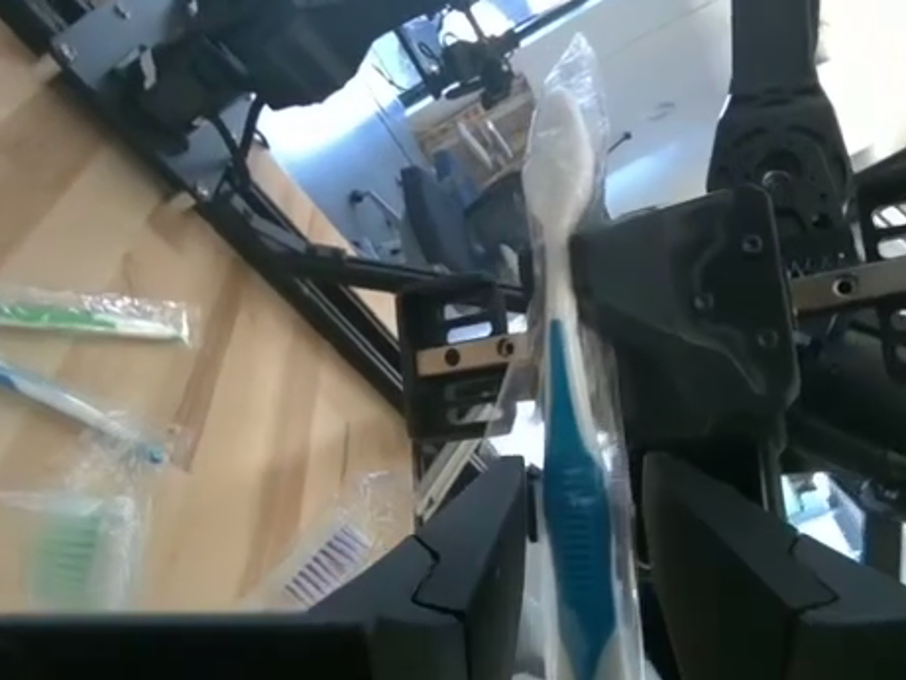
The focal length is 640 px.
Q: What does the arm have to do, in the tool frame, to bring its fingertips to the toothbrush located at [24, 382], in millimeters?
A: Left: 247 mm; down: 55 mm; forward: 174 mm.
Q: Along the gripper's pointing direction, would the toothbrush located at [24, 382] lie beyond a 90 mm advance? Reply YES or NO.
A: YES.
